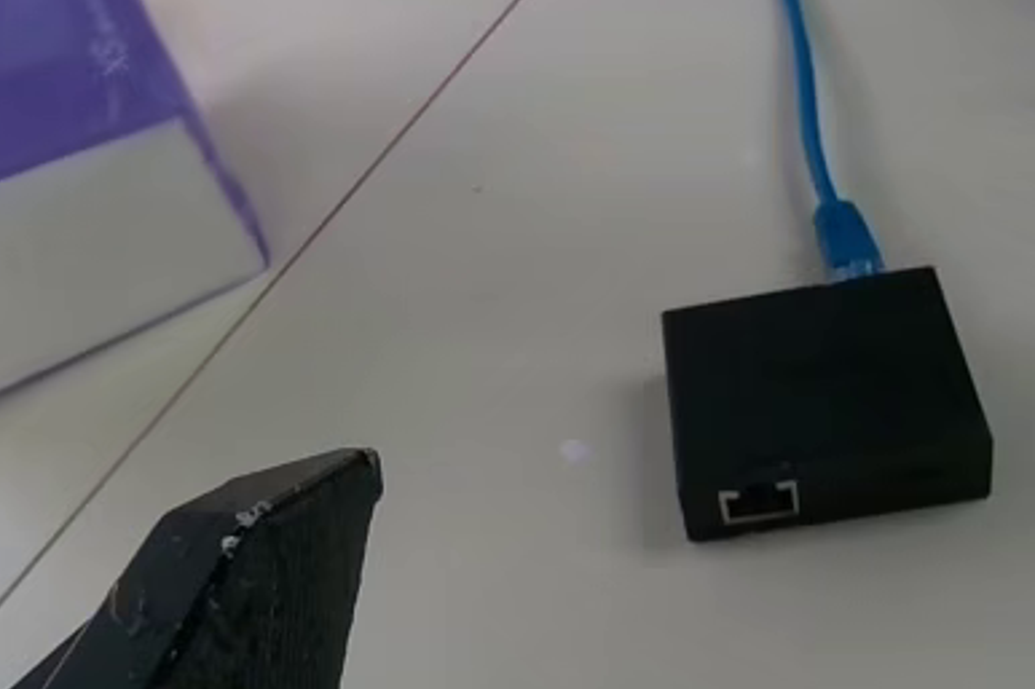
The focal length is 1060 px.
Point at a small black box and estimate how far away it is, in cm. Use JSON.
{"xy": [824, 403], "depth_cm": 18.6}
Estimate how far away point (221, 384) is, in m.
0.236
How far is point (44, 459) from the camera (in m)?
0.230
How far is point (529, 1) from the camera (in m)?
0.309
